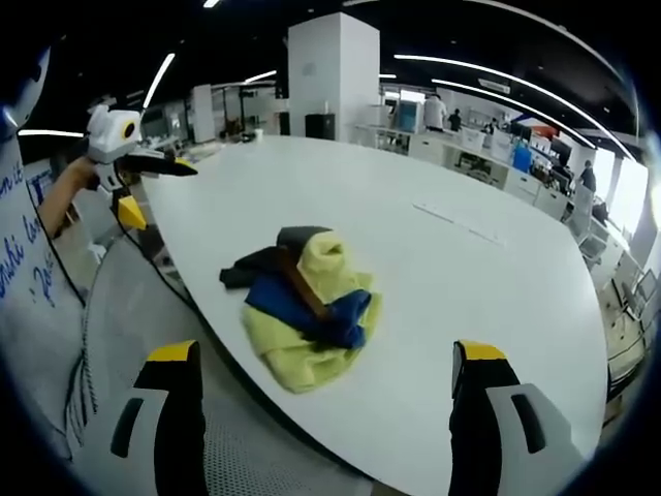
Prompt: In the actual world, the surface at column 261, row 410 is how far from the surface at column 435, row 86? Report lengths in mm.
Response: Around 7230 mm.

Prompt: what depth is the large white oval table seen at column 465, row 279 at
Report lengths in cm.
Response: Around 35.8 cm.

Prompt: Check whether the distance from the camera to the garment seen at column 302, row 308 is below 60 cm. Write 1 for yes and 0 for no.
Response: 1

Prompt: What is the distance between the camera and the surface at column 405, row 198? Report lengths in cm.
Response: Around 62.7 cm.

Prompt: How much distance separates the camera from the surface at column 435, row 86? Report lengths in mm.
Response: Around 4402 mm.

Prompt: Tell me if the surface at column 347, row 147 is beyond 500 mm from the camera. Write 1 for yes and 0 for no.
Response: 1

